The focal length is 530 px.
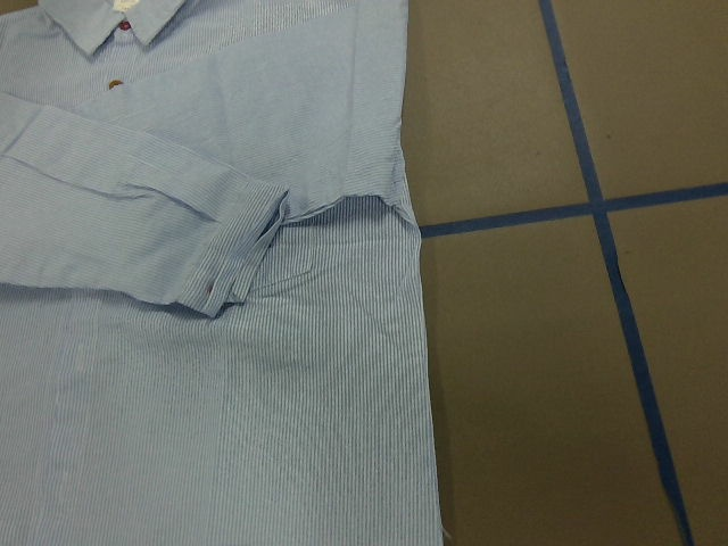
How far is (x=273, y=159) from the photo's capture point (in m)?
0.440

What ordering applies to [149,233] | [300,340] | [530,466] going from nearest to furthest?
[530,466]
[300,340]
[149,233]

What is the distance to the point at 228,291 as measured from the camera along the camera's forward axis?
399 mm

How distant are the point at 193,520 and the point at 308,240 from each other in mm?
213

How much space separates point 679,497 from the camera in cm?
32.0

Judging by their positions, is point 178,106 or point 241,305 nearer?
point 241,305

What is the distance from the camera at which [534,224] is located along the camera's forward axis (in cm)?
38.8

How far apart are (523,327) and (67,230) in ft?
1.227

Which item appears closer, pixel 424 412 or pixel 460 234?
pixel 424 412

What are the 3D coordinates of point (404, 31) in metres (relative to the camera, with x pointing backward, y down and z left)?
(-0.456, -0.208, -0.034)

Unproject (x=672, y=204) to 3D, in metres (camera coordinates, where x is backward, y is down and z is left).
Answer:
(-0.377, -0.048, -0.221)

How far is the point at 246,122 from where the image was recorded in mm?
456

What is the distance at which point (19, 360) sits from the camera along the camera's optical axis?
1.344 feet

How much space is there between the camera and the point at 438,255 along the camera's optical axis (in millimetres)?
392

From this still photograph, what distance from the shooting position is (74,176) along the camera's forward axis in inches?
18.20

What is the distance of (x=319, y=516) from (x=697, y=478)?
23.9cm

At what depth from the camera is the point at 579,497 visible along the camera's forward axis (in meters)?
0.328

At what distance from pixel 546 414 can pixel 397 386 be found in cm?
10.0

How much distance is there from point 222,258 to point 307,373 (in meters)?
0.112

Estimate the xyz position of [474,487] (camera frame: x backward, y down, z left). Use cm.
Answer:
(-33.9, 13.9, -7.1)

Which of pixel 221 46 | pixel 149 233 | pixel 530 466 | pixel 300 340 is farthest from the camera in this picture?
pixel 221 46

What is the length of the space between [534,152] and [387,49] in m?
0.155

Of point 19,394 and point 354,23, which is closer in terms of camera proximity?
point 19,394
